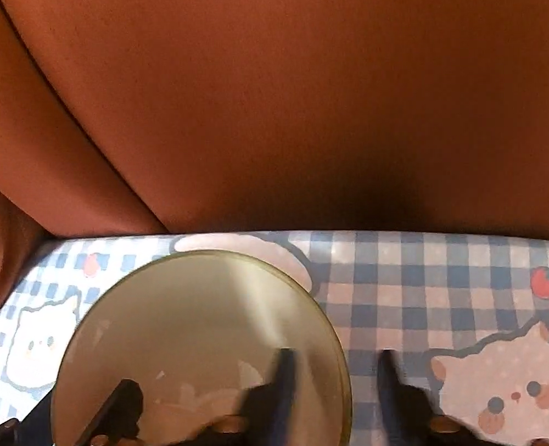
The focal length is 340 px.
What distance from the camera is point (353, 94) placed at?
146 mm

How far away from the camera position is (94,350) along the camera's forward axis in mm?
133

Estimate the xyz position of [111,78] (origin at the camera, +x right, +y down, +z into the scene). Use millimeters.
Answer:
(-86, -77, 150)

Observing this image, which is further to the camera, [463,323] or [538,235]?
[538,235]

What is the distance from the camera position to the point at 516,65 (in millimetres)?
110

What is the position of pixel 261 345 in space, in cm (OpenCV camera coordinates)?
(-0.7, 5.4, 14.4)

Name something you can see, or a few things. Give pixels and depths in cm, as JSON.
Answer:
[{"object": "blue-and-white checked cloth", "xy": [447, 283], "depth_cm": 18.2}]

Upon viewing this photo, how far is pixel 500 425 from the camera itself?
120mm

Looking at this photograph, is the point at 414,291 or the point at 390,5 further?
the point at 414,291

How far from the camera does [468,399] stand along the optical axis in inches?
5.33

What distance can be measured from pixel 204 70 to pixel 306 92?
0.160 ft

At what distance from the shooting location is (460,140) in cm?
15.2

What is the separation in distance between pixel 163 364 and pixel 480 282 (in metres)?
0.187

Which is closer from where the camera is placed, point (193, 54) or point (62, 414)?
point (62, 414)

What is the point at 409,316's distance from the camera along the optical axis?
0.175 meters

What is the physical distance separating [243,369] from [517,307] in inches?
6.44

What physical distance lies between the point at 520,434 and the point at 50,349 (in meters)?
0.325

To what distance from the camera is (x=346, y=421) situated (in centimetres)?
8.6
